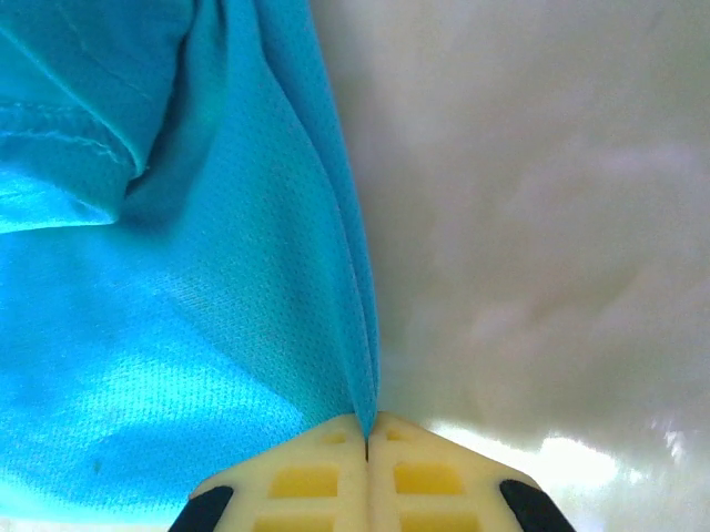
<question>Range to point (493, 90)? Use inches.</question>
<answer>Somewhere near 3.3 inches.</answer>
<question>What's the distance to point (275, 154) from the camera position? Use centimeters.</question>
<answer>The depth is 9.3 centimeters.</answer>
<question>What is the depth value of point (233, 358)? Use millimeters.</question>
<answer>It's roughly 106 millimeters from the lens.</answer>
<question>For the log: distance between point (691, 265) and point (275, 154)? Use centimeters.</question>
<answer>Somewhere around 8.3 centimeters.</answer>
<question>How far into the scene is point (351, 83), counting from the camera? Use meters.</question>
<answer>Estimated at 0.092 meters.</answer>
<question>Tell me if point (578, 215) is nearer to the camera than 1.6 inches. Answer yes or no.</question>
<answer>no</answer>
